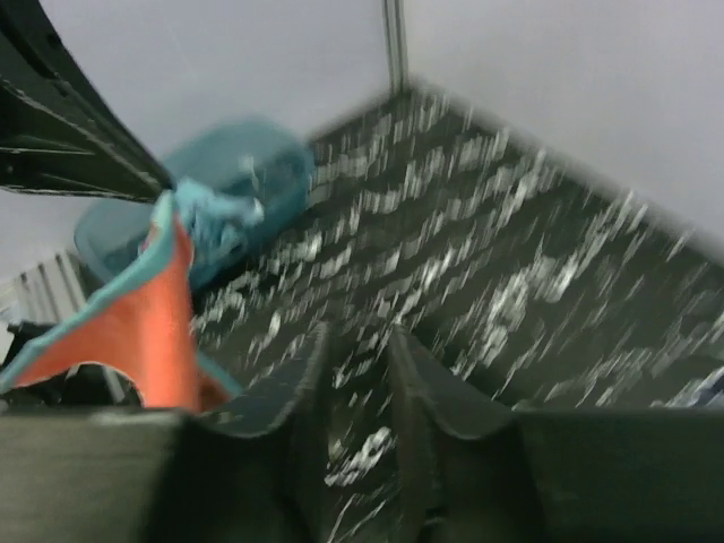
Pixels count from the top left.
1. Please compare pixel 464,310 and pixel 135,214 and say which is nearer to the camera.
Pixel 464,310
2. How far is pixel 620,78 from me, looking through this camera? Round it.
57 cm
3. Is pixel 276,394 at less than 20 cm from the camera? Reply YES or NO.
YES
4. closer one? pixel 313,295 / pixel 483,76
Pixel 313,295
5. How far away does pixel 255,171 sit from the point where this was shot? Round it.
81 cm
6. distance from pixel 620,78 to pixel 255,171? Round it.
59 cm
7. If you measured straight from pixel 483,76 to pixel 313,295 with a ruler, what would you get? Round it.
48 cm
